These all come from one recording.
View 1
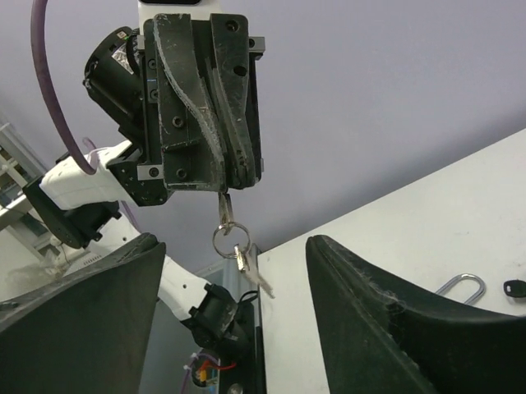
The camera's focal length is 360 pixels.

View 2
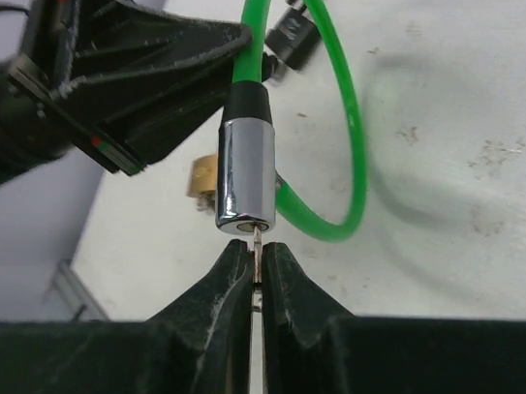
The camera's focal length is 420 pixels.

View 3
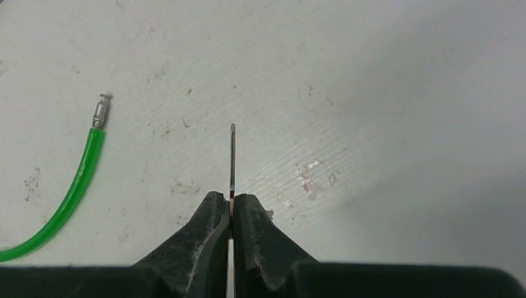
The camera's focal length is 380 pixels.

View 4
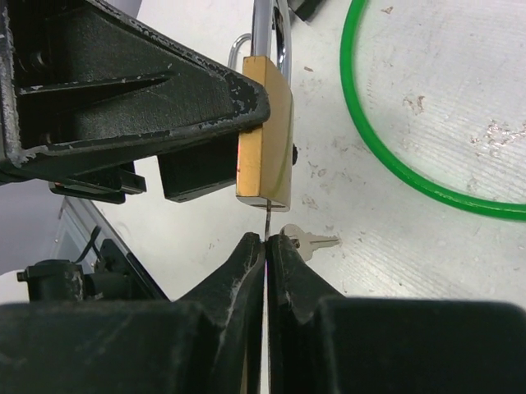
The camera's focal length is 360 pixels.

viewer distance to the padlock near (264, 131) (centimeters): 12.3
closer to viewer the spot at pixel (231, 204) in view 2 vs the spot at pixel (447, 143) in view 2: spot at pixel (231, 204) in view 2
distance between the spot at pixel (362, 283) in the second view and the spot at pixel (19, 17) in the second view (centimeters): 60.9
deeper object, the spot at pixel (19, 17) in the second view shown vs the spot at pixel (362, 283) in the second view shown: spot at pixel (19, 17) in the second view shown
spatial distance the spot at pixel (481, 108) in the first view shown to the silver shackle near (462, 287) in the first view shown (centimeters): 40.6
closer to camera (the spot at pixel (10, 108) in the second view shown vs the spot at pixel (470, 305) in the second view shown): spot at pixel (10, 108) in the second view shown
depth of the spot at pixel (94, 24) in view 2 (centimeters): 20.7
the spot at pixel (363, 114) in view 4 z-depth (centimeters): 32.3
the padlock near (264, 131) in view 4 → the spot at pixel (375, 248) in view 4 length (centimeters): 22.6
